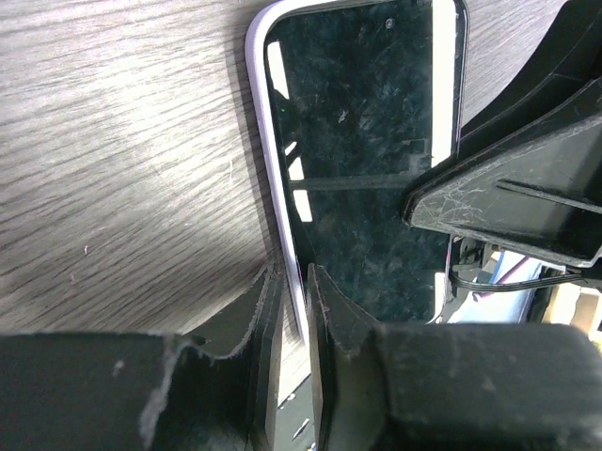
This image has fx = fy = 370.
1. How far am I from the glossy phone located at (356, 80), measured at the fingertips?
around 0.076 meters
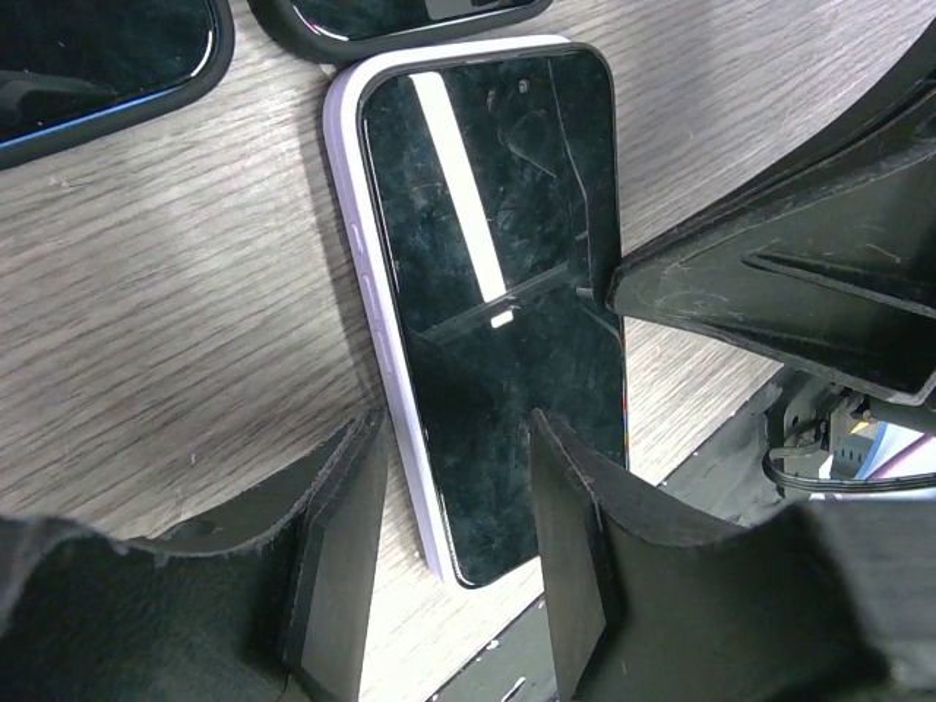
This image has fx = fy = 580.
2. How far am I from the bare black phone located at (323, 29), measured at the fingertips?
around 0.093 meters
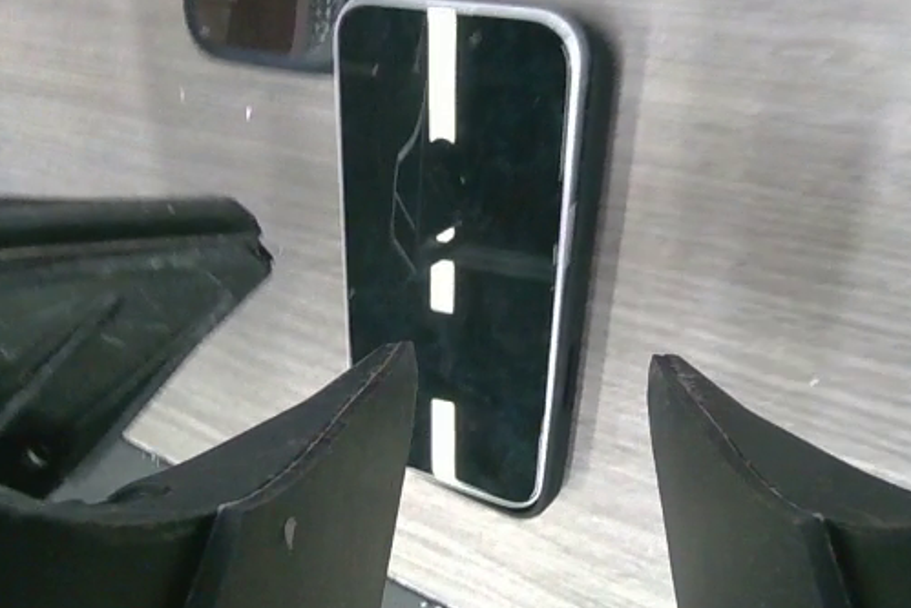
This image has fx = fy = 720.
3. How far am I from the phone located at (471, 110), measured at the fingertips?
around 0.077 meters
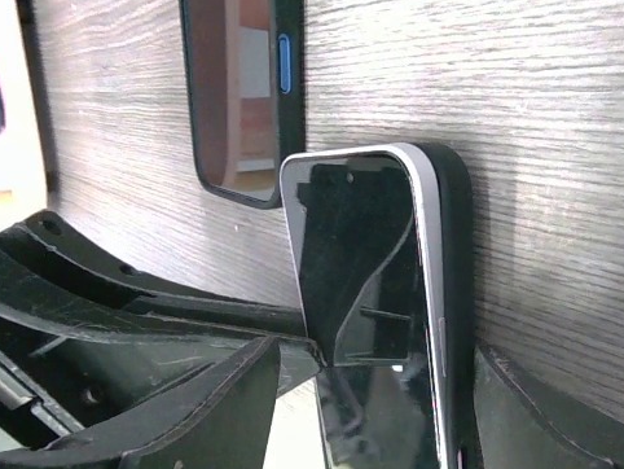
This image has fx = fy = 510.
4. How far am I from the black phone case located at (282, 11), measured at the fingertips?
around 0.120 meters
